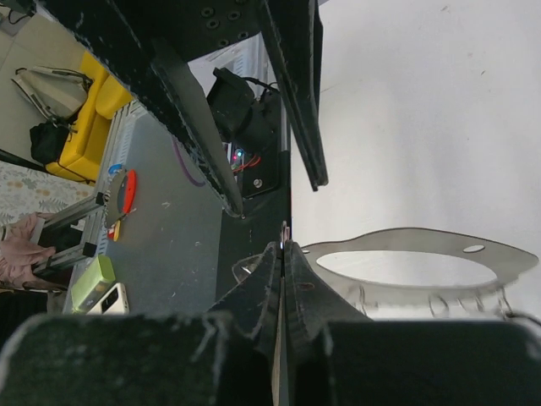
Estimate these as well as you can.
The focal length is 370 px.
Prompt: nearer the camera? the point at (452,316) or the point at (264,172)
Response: the point at (452,316)

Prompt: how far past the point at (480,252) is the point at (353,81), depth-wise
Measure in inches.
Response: about 7.5 inches

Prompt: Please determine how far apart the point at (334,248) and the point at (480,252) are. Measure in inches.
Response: about 6.4 inches

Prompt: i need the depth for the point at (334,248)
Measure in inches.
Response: about 17.7 inches

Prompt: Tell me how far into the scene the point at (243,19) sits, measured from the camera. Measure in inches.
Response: about 6.1 inches

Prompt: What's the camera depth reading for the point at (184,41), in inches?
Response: about 6.1 inches

